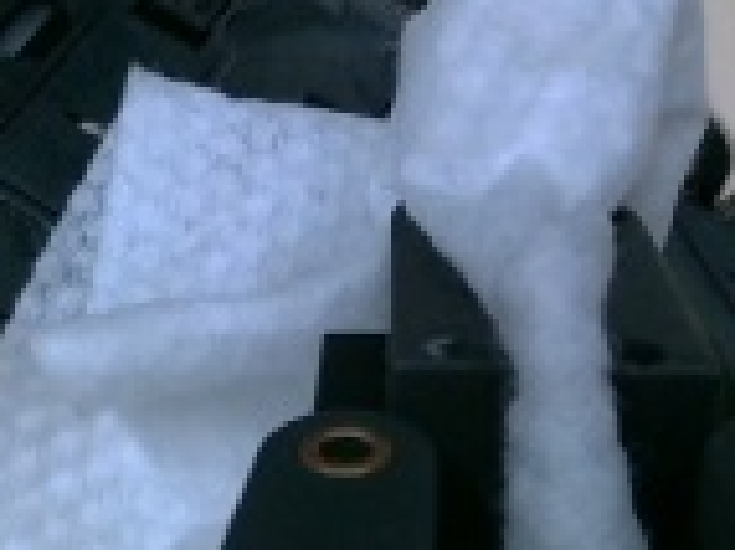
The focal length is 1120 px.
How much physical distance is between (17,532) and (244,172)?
0.035 meters

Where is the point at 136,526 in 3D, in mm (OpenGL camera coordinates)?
(-19, -21, -96)

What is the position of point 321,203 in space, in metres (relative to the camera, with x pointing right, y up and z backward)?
(-0.004, 0.006, -0.096)

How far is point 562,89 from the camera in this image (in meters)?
0.083

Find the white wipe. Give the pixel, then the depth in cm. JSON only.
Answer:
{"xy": [208, 264], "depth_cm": 9.7}

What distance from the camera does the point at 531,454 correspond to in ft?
0.245

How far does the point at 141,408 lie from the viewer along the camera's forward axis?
0.094m

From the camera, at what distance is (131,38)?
0.138 m

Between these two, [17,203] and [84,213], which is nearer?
[84,213]

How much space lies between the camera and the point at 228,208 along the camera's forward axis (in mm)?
97

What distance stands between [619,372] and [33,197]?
81mm

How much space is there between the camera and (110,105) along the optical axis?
13.5 cm

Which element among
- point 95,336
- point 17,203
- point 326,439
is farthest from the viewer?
point 17,203

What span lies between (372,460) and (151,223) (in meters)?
0.038

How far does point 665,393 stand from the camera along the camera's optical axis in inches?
2.88

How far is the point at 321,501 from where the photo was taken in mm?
65
